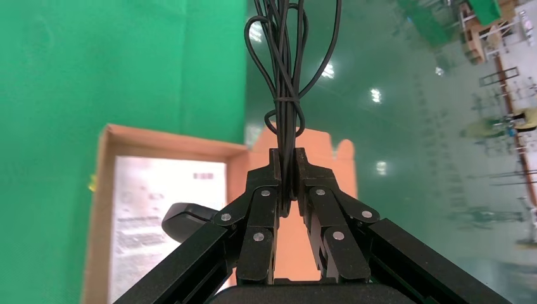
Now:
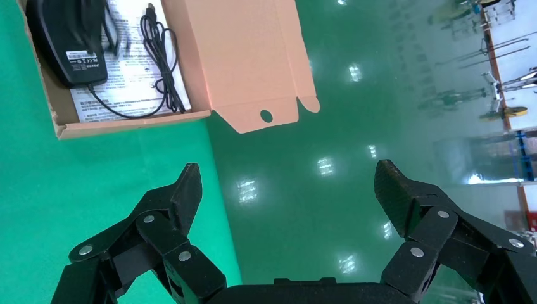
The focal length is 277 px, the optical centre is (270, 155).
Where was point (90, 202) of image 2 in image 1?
out of view
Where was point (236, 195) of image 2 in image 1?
out of view
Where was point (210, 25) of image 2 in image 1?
hidden
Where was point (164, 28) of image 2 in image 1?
hidden
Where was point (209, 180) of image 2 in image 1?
out of view
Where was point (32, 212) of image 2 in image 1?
out of view
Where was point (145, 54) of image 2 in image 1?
hidden
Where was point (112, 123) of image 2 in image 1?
out of view
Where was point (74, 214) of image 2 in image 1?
out of view
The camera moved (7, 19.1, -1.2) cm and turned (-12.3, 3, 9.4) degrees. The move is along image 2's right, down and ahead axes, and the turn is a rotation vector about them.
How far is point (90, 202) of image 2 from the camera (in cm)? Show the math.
Match in image 1: out of view, so can't triangulate
Estimated depth ≈ 31.8 cm
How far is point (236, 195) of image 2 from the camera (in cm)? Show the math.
Match in image 1: out of view, so can't triangulate
Estimated depth ≈ 47.8 cm
